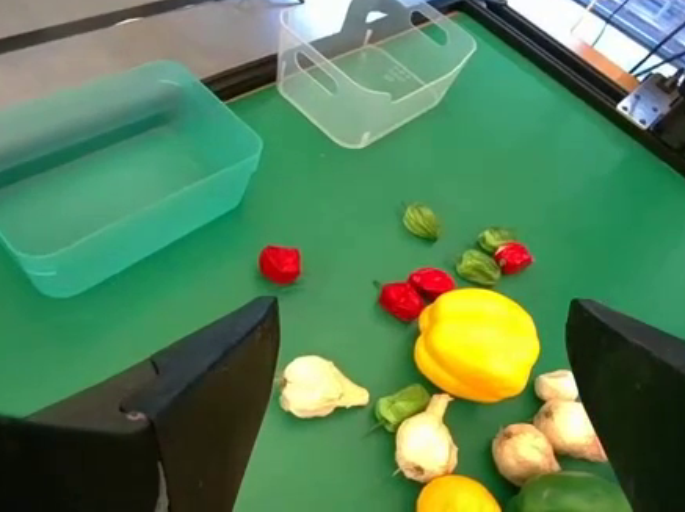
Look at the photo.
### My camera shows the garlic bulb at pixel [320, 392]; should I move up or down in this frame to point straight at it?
down

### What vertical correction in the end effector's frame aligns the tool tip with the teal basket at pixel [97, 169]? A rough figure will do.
35 millimetres down

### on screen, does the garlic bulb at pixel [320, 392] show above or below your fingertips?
below

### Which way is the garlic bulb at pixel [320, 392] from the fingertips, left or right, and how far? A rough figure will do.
38 millimetres to the left

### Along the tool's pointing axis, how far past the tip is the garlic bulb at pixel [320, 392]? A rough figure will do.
184 millimetres

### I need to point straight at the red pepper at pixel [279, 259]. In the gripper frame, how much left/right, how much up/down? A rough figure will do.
74 millimetres to the left / 95 millimetres down

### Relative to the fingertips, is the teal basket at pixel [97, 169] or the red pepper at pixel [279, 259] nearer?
the red pepper

